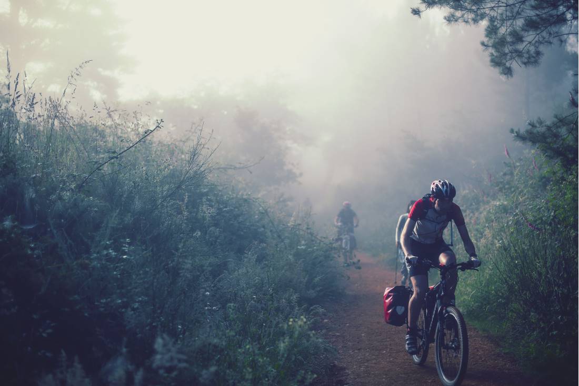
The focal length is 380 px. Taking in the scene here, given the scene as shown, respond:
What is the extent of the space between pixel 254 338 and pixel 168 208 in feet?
8.01

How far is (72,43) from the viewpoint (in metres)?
13.2

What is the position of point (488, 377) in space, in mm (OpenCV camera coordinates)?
(2197, 2042, 4148)

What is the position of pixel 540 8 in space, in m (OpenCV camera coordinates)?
(3.84, -2.83, 5.74)

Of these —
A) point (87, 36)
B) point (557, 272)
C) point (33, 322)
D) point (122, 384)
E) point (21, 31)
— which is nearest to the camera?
point (122, 384)

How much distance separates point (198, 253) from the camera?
5266mm

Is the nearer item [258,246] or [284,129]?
[258,246]

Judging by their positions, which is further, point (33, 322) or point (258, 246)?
point (258, 246)

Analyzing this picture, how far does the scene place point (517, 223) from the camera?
777 cm

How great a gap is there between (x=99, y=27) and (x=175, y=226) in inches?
534

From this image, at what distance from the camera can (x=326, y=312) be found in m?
7.18

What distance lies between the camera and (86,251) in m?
4.39

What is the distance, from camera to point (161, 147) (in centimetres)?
915

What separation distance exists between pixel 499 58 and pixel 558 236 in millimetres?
3225

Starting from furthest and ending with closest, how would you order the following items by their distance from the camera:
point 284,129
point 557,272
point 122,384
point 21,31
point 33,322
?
point 284,129, point 21,31, point 557,272, point 33,322, point 122,384

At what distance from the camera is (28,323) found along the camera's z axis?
310 cm

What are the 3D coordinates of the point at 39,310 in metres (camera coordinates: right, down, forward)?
(-2.06, 0.97, 3.09)

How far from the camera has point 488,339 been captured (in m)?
5.24

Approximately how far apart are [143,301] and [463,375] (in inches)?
129

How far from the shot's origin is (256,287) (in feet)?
18.4

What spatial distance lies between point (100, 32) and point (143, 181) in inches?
512

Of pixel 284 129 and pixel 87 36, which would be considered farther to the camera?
pixel 284 129

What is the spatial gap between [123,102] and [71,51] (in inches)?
126
